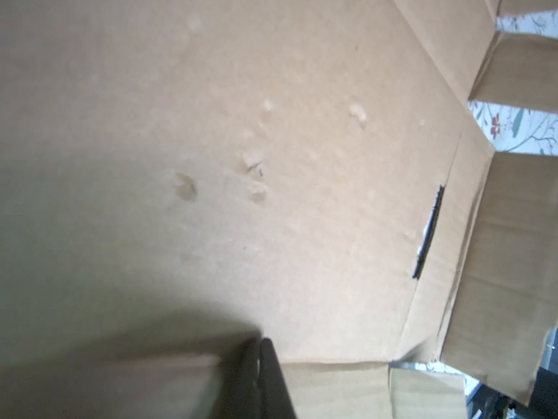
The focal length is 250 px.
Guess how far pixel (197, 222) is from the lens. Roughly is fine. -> approx. 73 mm
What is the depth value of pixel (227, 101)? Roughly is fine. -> approx. 73 mm
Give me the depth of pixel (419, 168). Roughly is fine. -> approx. 148 mm
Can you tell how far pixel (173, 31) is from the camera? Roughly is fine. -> approx. 62 mm
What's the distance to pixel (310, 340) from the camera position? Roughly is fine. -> approx. 113 mm
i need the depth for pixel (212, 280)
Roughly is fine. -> approx. 79 mm
